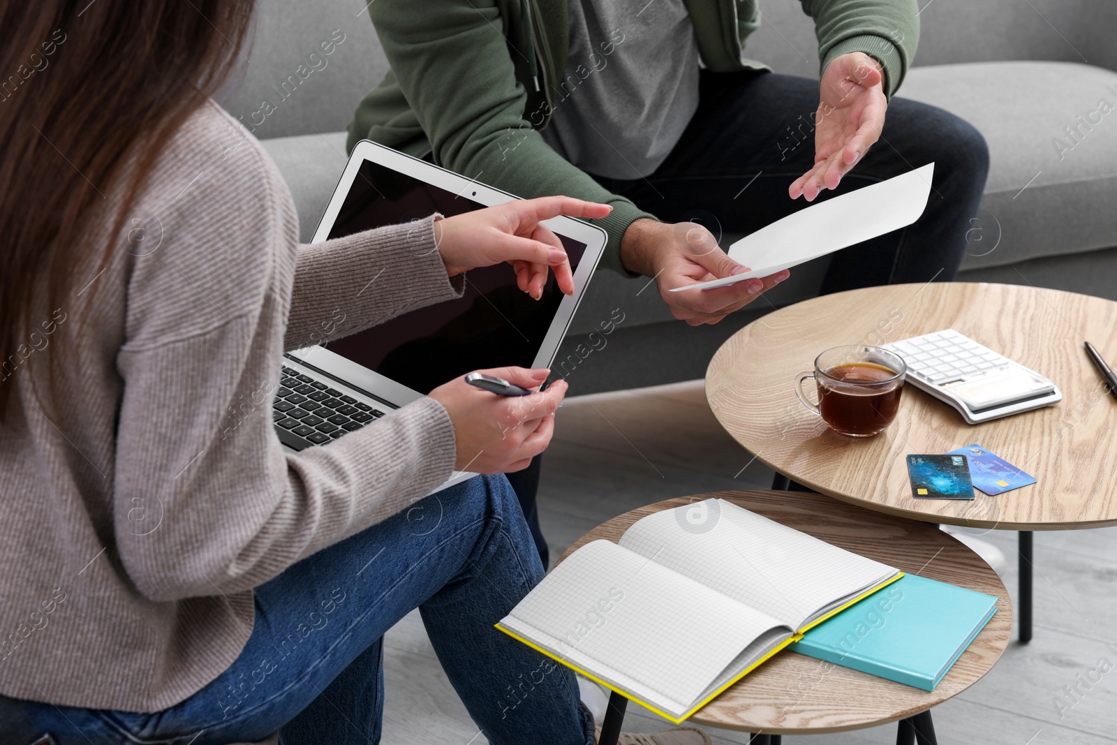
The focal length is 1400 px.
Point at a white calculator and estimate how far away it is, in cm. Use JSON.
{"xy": [973, 375], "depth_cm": 118.7}
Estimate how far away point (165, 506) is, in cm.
80.8
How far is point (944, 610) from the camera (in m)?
0.964
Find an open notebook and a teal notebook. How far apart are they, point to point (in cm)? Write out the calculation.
Open notebook: at (688, 603), depth: about 95.3 cm
Teal notebook: at (902, 630), depth: about 94.8 cm
Offset in the image plane: about 14.5 cm
Depth offset = 95.3 - 94.8 = 0.5 cm
Distance = sqrt(offset in the image plane^2 + depth offset^2) = sqrt(14.5^2 + 0.5^2) = 14.5 cm
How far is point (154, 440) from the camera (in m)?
0.799
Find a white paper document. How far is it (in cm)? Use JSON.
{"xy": [830, 225], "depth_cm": 110.9}
